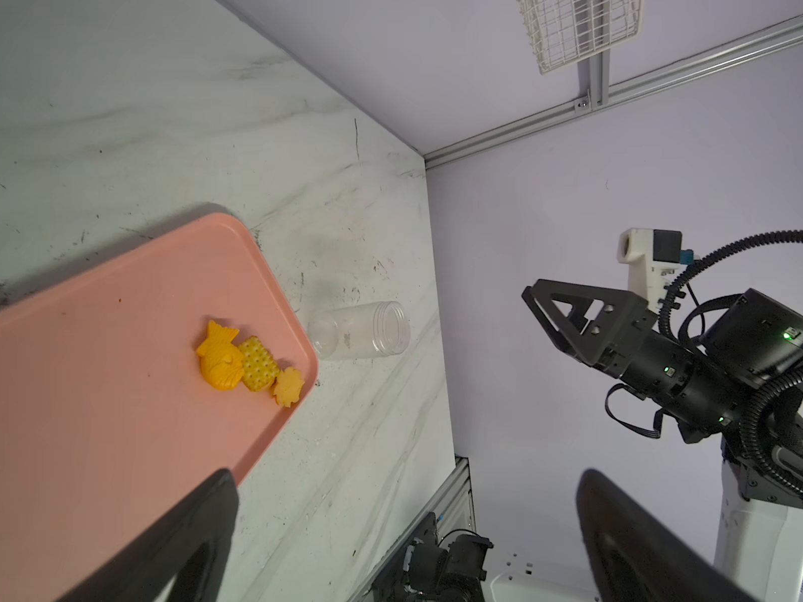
the pink rectangular tray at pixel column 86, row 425 left/right of gripper - Left.
